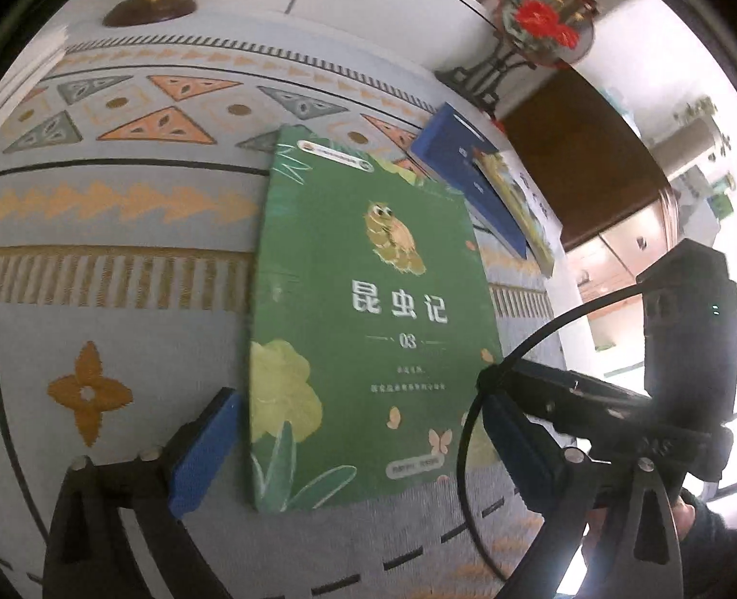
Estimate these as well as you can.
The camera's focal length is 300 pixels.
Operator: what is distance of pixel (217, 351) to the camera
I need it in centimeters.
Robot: 11.0 cm.
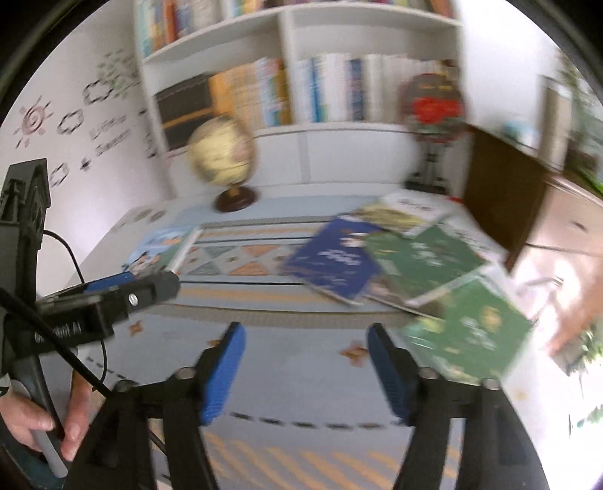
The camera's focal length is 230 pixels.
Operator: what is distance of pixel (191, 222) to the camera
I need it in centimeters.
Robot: 60.7 cm.
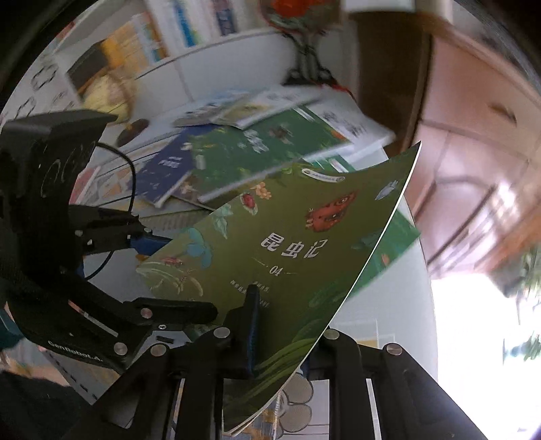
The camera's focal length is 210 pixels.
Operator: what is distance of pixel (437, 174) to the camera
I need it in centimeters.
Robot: 30.2 cm.
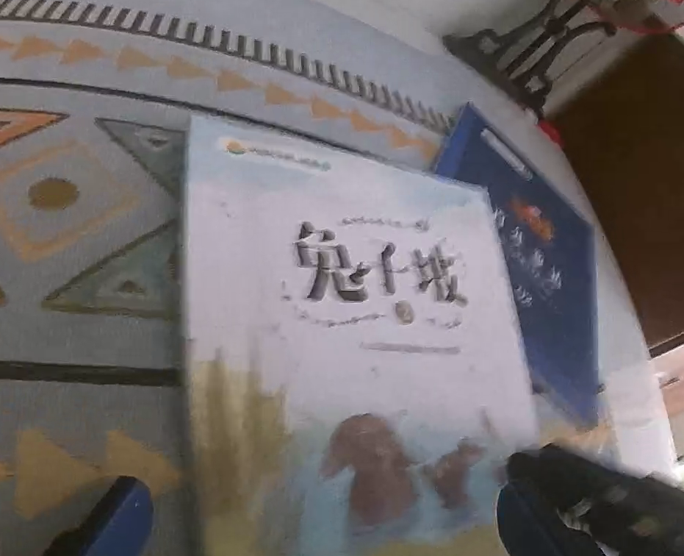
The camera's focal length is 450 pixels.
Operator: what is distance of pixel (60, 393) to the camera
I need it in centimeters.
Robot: 10.4 cm.
